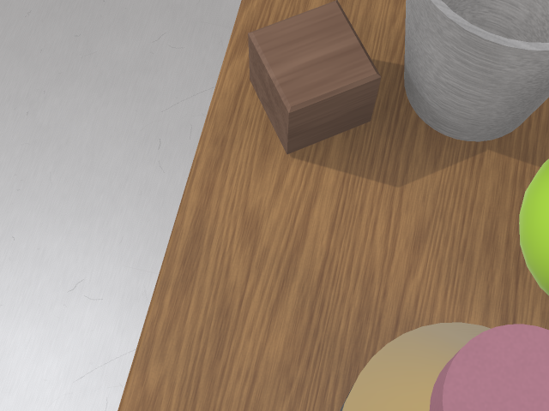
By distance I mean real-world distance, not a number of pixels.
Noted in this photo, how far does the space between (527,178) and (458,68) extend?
3.02 inches

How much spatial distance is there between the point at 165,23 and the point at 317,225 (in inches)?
37.49

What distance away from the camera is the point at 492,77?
0.296 meters

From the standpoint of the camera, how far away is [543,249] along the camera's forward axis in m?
0.295

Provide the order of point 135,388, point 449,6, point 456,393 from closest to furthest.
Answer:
point 456,393 < point 135,388 < point 449,6

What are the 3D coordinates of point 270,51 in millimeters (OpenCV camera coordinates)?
(-2, -61, 330)

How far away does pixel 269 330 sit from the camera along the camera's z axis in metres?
0.328

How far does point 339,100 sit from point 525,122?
3.55 inches

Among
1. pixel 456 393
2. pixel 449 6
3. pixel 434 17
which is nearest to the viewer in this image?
pixel 456 393

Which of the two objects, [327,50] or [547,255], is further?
[327,50]

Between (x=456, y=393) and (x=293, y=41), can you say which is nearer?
(x=456, y=393)

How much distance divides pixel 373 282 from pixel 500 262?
2.07 inches

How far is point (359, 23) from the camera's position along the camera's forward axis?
1.255ft

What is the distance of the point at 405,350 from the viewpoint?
194 millimetres

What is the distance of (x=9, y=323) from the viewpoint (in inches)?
41.97

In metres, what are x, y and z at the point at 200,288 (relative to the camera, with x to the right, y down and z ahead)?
(-0.030, 0.033, 0.335)

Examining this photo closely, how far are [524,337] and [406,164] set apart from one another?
8.16 inches

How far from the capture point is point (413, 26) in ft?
1.018

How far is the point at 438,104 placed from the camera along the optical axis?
337 millimetres

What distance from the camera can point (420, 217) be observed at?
13.65 inches

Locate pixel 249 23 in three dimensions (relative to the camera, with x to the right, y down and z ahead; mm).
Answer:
(-12, -83, 382)
